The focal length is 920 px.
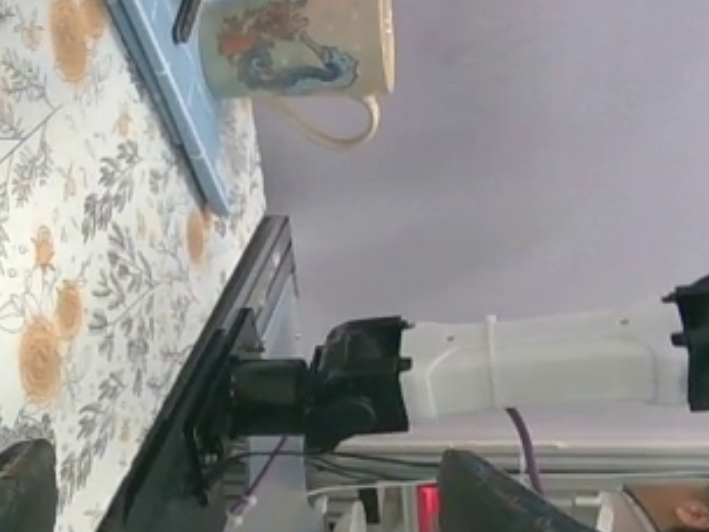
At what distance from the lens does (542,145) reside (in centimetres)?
91.3

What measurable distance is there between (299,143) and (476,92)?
0.178 metres

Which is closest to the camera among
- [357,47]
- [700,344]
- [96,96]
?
[96,96]

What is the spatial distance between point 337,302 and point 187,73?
403 mm

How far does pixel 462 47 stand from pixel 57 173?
20.45 inches

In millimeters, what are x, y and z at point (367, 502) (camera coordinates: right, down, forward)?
(17, 325, 1243)

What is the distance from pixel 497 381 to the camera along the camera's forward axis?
659 mm

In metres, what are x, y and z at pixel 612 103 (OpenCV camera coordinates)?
(0.235, -0.147, 0.890)

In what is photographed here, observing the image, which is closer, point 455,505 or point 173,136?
point 455,505

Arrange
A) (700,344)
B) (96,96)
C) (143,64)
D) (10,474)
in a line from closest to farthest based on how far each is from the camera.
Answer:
(10,474) → (96,96) → (143,64) → (700,344)

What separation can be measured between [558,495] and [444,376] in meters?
0.455

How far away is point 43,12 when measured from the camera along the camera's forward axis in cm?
44.7

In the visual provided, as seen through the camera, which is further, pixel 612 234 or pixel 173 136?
pixel 612 234

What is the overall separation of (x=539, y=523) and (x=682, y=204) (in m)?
0.869

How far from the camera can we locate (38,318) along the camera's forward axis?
0.420m

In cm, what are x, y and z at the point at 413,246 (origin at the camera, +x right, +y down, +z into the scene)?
(6.0, -1.9, 97.2)

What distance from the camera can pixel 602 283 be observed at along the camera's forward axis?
0.965 meters

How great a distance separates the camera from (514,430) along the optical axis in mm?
1024

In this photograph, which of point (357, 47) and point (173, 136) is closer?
point (173, 136)

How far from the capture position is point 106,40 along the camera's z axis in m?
0.525

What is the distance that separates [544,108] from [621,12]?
0.103 meters

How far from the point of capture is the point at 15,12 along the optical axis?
41.7cm

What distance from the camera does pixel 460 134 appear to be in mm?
916
